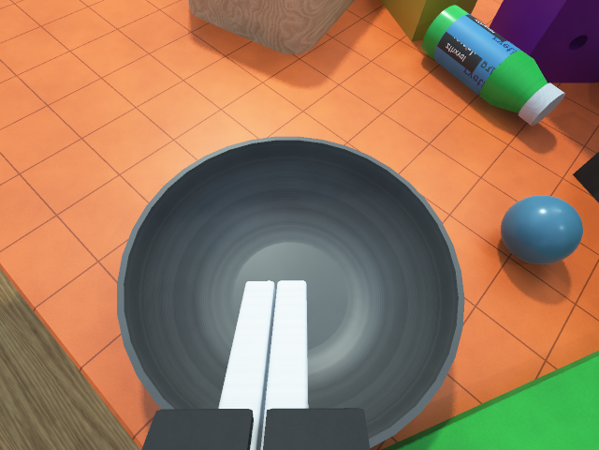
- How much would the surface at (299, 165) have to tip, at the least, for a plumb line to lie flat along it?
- 29°.
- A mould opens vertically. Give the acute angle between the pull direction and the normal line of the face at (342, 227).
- 32°.
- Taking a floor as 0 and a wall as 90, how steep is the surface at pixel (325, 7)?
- 90°.
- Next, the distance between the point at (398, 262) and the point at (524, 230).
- 7.7 cm.
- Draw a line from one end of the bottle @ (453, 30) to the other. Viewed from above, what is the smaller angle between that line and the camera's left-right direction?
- 55°.
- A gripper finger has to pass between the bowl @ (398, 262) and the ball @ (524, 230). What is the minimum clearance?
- 5.8 cm.
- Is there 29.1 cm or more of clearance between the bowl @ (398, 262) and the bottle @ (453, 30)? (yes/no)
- No.
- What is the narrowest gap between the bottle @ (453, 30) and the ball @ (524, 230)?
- 8.2 cm.
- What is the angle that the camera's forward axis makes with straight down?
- 30°.
